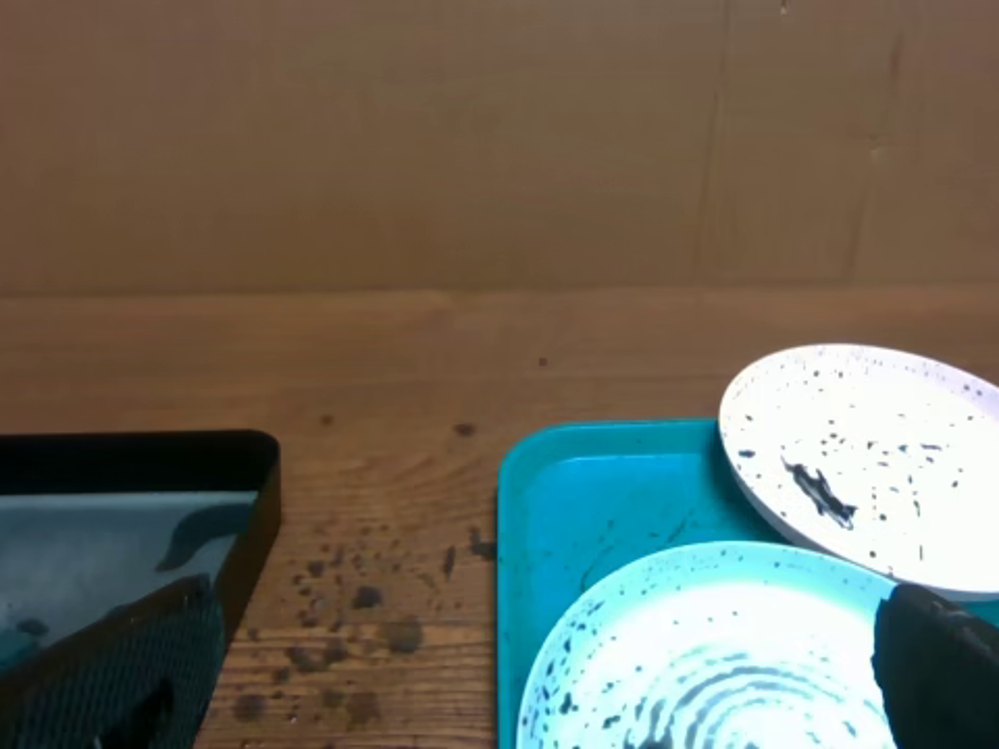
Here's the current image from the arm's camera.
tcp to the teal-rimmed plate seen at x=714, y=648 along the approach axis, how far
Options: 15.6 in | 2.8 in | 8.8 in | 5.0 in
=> 5.0 in
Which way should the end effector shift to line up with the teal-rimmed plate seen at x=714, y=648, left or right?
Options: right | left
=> right
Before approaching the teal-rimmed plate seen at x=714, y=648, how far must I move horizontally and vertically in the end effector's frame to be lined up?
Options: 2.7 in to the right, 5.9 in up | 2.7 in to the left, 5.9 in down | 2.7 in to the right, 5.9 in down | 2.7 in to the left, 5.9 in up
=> 2.7 in to the right, 5.9 in down
